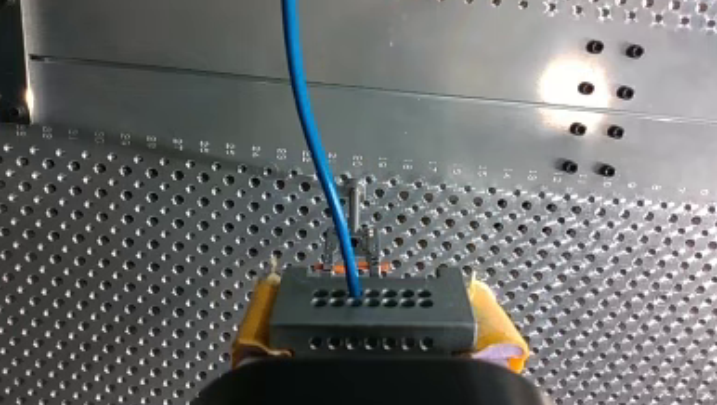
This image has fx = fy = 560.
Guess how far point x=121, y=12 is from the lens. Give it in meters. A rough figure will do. Point x=121, y=12 sits 0.41 m from the camera.
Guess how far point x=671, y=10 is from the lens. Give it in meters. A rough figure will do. Point x=671, y=10 sits 0.41 m from the camera.
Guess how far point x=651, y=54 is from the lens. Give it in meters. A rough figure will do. Point x=651, y=54 sits 0.42 m from the camera.
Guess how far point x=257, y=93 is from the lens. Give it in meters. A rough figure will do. Point x=257, y=93 sits 0.43 m from the camera.
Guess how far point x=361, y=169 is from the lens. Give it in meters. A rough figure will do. Point x=361, y=169 sits 0.44 m from the camera.
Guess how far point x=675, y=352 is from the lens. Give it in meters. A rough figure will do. Point x=675, y=352 sits 0.49 m from the camera.
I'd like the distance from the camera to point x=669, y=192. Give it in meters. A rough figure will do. Measured from the camera, point x=669, y=192 is 0.45 m away.
